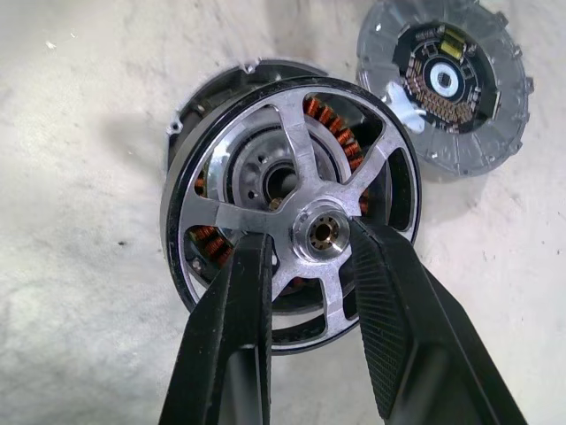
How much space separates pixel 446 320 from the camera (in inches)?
2.41

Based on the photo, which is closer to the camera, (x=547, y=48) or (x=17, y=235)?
(x=17, y=235)

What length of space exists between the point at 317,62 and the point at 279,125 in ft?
0.243

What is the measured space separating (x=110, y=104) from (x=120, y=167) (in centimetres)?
2.5

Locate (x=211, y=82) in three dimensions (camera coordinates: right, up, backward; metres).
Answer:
(-0.028, 0.054, -0.144)

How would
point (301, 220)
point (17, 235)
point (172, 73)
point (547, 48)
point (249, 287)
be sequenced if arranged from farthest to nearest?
point (547, 48), point (172, 73), point (17, 235), point (301, 220), point (249, 287)

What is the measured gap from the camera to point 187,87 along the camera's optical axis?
0.143 m

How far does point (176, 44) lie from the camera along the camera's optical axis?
0.466 feet

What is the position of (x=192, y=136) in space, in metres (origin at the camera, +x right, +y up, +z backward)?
(-0.024, 0.021, -0.098)

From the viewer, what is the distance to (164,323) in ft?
0.444

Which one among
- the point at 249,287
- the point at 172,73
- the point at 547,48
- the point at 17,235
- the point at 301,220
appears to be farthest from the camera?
the point at 547,48

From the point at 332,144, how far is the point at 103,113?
87 mm

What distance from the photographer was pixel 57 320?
0.403ft

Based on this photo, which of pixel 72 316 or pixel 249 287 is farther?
pixel 72 316

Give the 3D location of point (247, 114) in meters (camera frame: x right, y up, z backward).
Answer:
(-0.009, 0.026, -0.093)

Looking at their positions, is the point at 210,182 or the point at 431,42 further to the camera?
the point at 431,42

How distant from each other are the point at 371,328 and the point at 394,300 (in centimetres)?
1.5

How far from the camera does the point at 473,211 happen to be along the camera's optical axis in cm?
20.2

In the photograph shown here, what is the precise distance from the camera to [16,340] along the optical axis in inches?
4.66

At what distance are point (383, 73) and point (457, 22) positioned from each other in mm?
50

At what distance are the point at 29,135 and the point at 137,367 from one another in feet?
0.305

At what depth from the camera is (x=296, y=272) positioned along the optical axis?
10.2cm

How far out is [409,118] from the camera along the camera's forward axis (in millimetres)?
148
